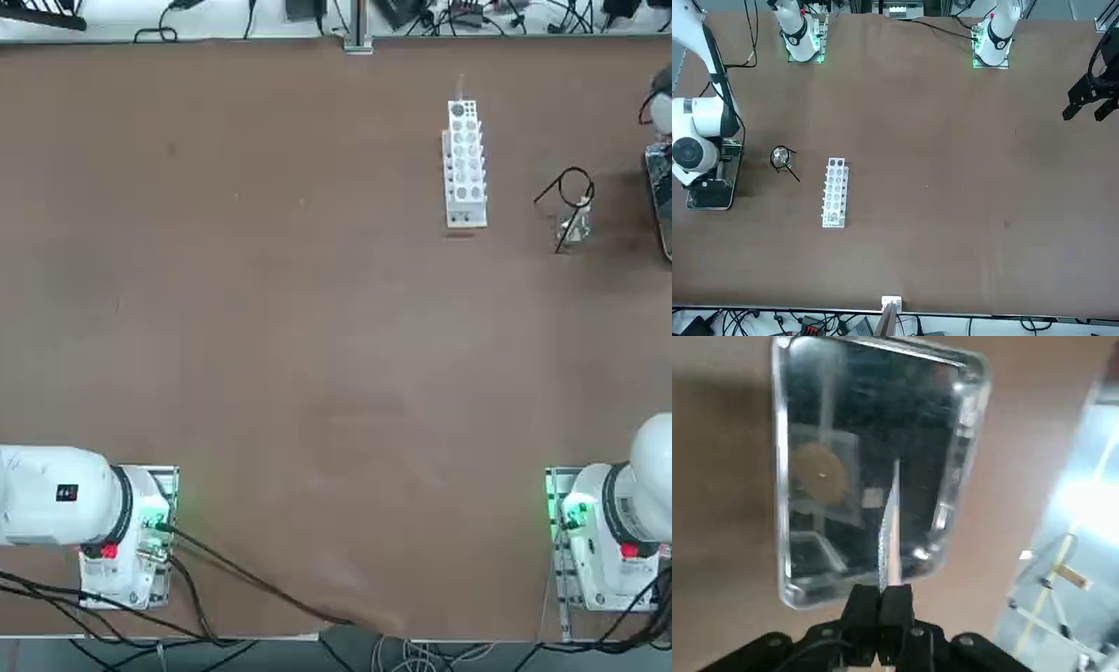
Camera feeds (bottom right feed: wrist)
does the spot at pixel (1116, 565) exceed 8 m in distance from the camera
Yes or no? No.
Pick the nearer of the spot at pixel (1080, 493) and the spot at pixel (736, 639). spot at pixel (736, 639)
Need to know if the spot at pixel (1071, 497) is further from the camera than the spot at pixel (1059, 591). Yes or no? No.
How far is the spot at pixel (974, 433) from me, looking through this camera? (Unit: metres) 0.32
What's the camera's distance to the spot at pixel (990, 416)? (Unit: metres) 0.34
